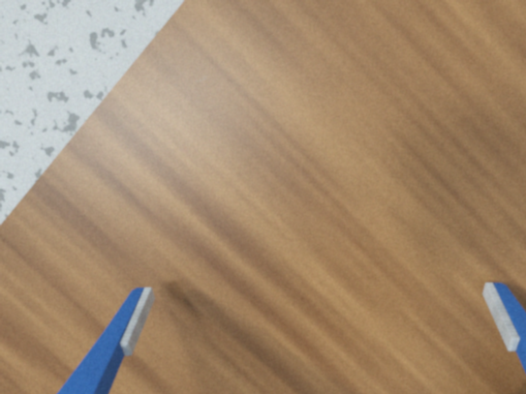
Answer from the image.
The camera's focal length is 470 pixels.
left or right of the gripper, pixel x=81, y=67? left
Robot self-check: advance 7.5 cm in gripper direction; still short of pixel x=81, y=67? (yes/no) No
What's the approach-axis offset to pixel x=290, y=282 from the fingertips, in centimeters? 0.5
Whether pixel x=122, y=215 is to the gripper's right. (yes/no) No
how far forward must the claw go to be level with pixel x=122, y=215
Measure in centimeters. 1.5
